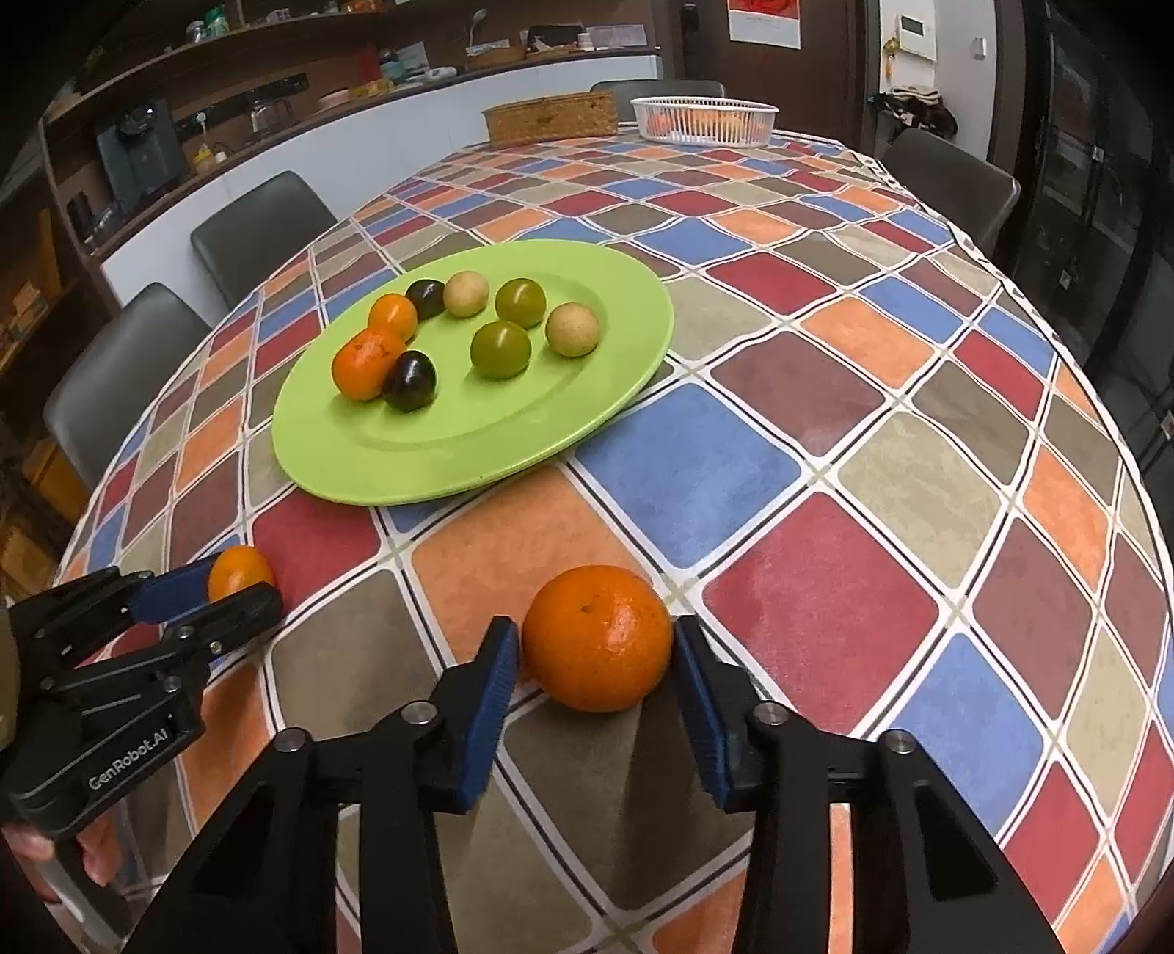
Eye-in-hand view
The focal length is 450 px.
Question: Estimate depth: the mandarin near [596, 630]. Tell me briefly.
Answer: Looking through the camera, the mandarin near [596, 630] is about 4.2 in away.

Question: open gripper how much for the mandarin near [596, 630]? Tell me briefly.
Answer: The real width of the mandarin near [596, 630] is roughly 1.5 in.

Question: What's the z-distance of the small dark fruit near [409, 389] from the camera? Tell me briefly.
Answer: The distance between the lens and the small dark fruit near [409, 389] is 7.3 in.

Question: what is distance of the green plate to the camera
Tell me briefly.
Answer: Seen from the camera, the green plate lies at a depth of 7.0 in.

